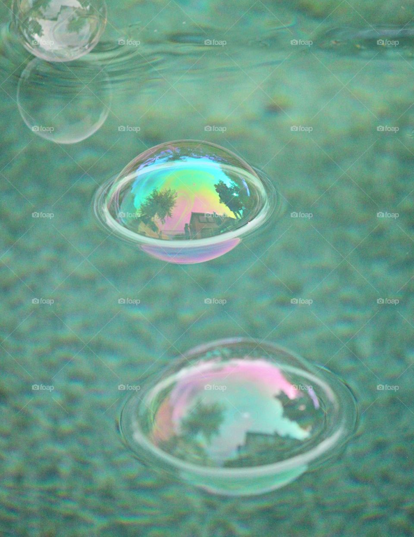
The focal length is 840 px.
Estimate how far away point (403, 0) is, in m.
0.173
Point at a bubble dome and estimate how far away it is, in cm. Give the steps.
Pixel: (239, 417)
Edge pixels: (120, 423), (355, 411)
Apparent size = √((355 - 120)² + (423 - 411)²) = 235 px
Real size ≈ 4.5 cm
Depth = focal length × real size / apparent size = 840 × 4.5 / 235 = 16.1 cm
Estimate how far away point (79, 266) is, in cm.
18.0
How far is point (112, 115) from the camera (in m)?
0.179
